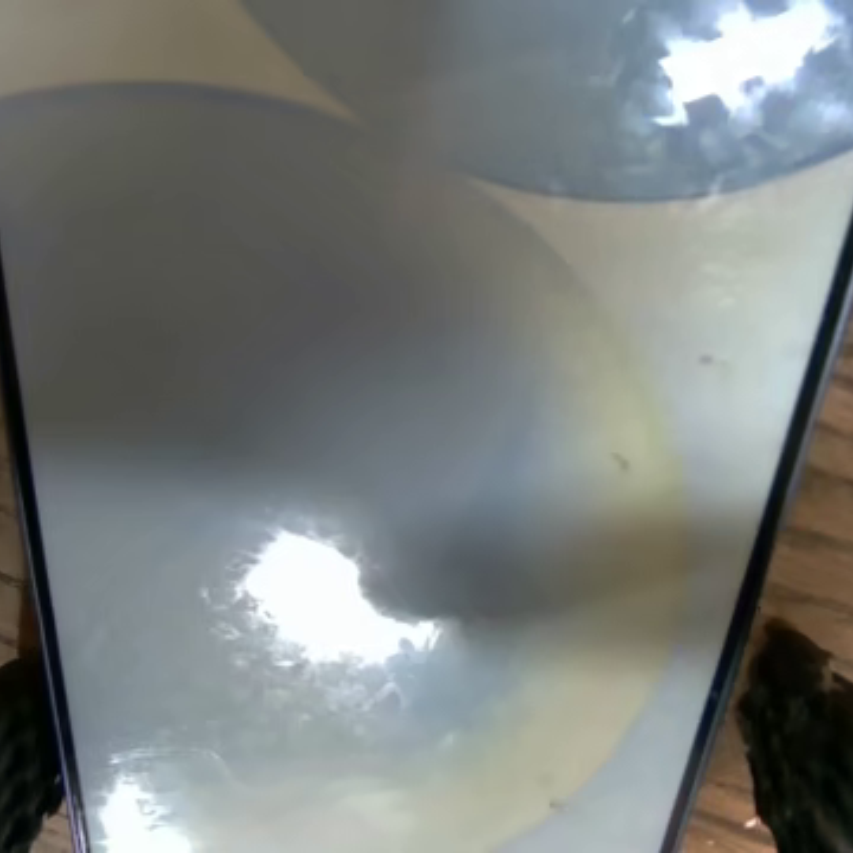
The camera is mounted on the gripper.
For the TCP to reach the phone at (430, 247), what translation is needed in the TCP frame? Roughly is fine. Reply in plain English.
You'd move 0 in right, 2 in up and 0 in forward.
